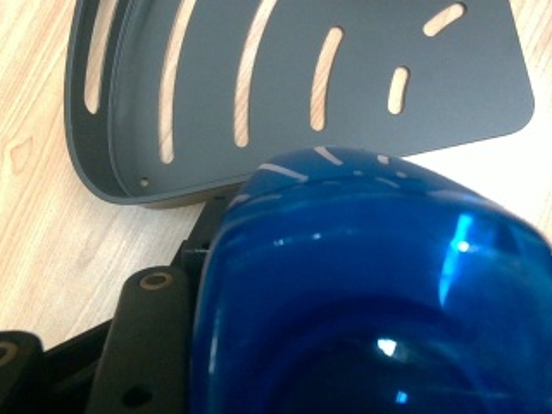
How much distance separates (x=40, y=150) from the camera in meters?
0.203

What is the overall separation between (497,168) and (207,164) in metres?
0.150

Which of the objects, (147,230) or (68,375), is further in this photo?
(147,230)

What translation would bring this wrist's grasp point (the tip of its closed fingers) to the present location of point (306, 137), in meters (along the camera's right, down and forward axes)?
(0.005, -0.044, 0.082)

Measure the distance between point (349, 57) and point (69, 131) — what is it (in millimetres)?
140

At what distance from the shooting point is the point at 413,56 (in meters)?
0.195

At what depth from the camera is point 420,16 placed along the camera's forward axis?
196 millimetres

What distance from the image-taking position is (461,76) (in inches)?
7.60

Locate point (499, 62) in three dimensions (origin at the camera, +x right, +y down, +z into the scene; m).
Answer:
(0.116, -0.075, 0.192)

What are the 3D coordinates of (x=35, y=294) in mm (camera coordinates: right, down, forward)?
(-128, 46, 199)

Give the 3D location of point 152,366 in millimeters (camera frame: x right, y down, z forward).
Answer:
(-19, 24, 57)

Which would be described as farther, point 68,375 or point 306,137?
point 306,137

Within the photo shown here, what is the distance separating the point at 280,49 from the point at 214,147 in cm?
6.3

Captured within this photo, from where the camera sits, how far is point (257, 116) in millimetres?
197

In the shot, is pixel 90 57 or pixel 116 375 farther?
pixel 90 57

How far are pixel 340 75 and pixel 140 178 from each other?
0.388 feet

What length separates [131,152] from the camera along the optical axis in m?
0.198

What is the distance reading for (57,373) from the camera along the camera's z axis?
68 millimetres

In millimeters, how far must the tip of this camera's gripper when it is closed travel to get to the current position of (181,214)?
104

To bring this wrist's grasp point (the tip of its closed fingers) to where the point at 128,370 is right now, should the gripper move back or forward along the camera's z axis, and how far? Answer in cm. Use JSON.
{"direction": "back", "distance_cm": 5.7}

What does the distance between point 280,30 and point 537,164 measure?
0.151 metres

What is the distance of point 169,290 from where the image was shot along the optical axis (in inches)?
2.94

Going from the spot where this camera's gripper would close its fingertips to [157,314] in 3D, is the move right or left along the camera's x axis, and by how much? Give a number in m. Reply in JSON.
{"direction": "left", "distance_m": 0.032}

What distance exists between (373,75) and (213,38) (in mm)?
87

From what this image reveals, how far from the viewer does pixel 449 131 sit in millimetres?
192
